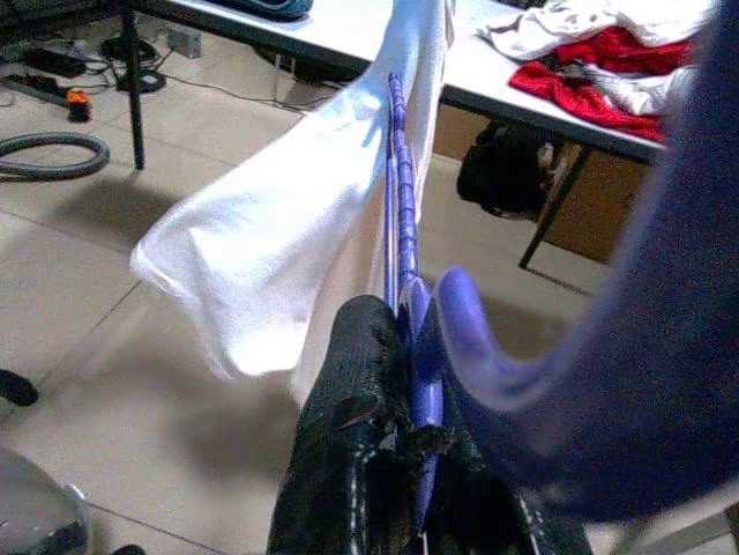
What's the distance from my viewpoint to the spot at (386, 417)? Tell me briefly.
The estimated depth of the spot at (386, 417) from the camera is 6.2 cm.
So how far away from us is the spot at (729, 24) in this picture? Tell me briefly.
The range from the camera to the spot at (729, 24) is 4.6 cm.
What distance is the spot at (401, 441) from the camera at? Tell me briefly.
Looking through the camera, the spot at (401, 441) is about 6.2 cm away.
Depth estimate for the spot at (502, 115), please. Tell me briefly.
The camera sees the spot at (502, 115) at a depth of 56.1 cm.
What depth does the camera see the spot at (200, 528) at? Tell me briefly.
The depth of the spot at (200, 528) is 78.5 cm.
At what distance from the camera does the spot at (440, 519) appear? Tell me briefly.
The estimated depth of the spot at (440, 519) from the camera is 6.3 cm.
